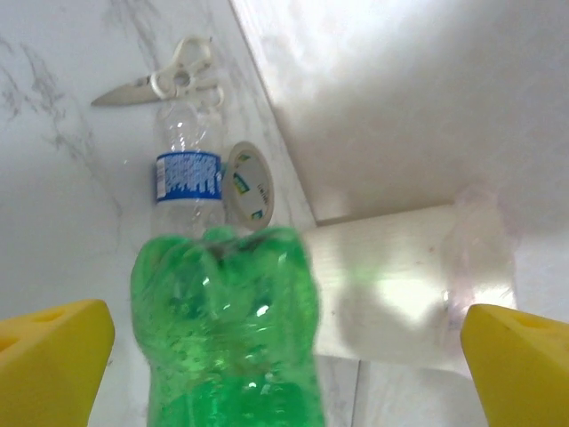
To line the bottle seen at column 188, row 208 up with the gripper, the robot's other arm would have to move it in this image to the right.
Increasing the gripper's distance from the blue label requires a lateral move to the right.
